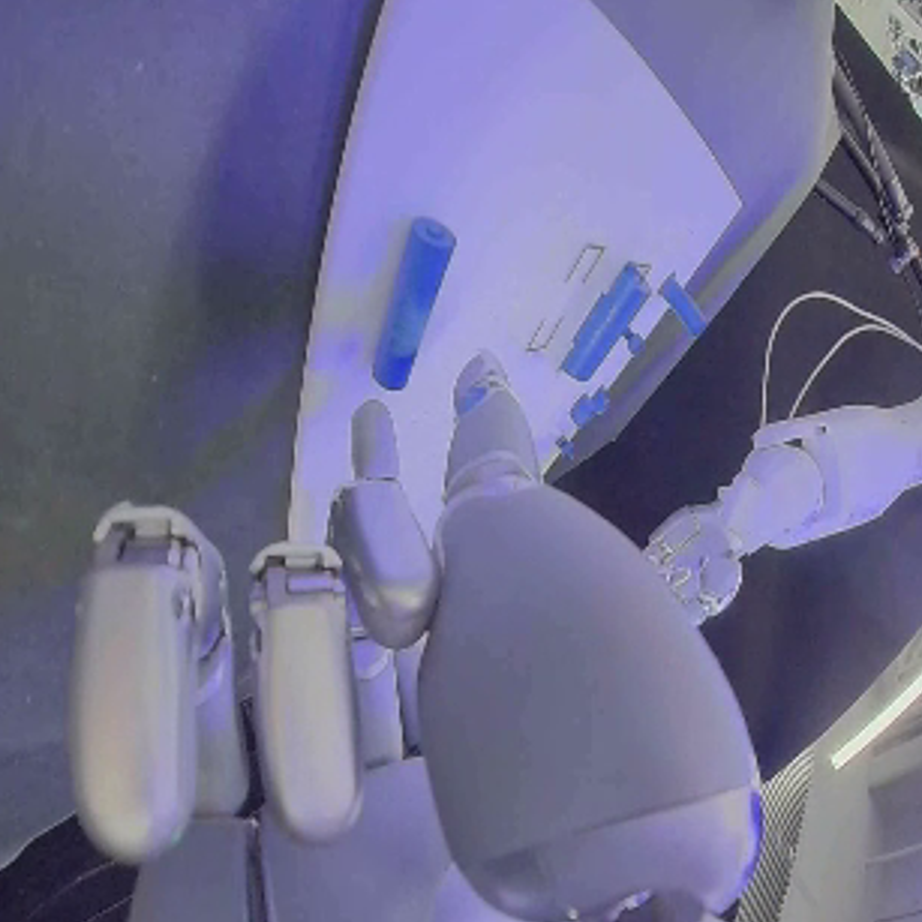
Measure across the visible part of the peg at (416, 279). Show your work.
Actual size ≈ 4.9 cm
Opposite edges: (382, 384), (437, 219)
Apparent size = √((437 − 382)² + (384 − 219)²) = 174 px
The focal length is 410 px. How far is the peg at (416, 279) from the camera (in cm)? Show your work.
Depth = focal length × actual size / apparent size = 410 × 4.9 / 174 = 11.5 cm
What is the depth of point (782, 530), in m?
0.345
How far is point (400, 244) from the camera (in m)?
0.112
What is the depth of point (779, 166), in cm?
28.1
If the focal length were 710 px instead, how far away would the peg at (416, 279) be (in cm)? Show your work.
Depth = focal length × actual size / apparent size = 710 × 4.9 / 174 = 20.0 cm
